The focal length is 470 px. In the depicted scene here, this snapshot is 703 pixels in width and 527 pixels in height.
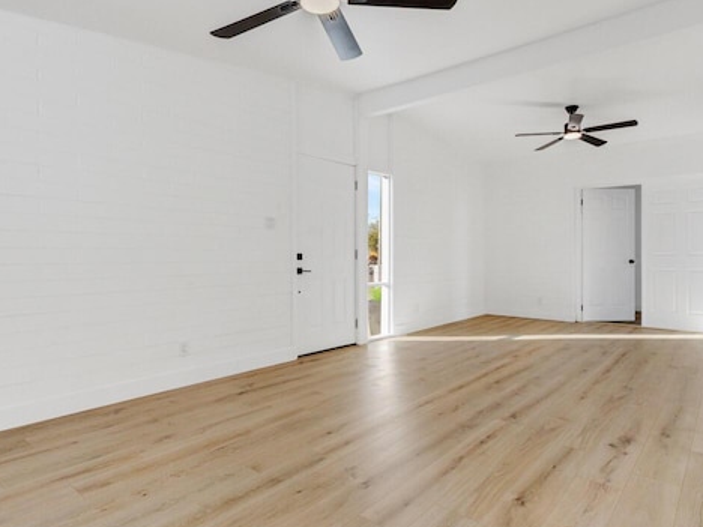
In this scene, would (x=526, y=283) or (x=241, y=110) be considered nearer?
(x=241, y=110)

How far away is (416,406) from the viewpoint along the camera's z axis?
3.46 meters

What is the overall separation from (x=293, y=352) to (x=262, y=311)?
0.58 metres

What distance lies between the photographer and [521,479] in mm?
2336

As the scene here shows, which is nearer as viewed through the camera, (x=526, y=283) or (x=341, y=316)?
(x=341, y=316)

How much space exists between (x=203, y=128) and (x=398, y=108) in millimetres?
2095

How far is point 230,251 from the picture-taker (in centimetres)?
445

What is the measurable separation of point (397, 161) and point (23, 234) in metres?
4.30

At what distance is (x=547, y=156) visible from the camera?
7.52 metres

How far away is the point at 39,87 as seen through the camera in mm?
3376

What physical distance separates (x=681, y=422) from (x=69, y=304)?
4.33 meters

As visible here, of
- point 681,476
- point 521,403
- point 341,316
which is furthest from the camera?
point 341,316

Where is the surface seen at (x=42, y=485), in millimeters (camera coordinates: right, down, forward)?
(-1538, 1107, 2456)

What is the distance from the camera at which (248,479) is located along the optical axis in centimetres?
243

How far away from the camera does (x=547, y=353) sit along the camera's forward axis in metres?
5.12

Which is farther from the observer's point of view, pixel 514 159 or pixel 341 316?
pixel 514 159

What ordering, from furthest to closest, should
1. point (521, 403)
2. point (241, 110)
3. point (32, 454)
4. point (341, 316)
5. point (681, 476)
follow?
point (341, 316)
point (241, 110)
point (521, 403)
point (32, 454)
point (681, 476)

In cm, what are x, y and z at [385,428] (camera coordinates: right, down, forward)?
(22, 106, 304)

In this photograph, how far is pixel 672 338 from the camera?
585cm

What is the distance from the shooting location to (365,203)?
569 centimetres

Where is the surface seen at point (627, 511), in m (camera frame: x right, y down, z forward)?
(1.20, 1.08, 2.03)

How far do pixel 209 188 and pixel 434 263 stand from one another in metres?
3.79

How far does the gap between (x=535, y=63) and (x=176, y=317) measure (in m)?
3.75
